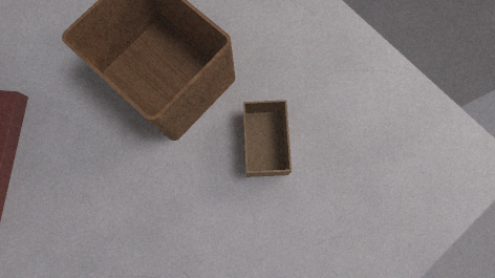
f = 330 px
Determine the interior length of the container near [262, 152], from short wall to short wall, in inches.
Roughly 2.5in

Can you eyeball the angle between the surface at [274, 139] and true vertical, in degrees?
Roughly 90 degrees

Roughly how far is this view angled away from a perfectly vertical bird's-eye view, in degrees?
Roughly 13 degrees

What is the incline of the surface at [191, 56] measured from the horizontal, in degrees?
Roughly 0 degrees

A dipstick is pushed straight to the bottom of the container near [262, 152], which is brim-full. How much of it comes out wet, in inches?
Roughly 1.2in

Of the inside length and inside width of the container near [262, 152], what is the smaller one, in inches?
Roughly 1.5in

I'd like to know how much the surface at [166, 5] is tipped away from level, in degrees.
Roughly 90 degrees

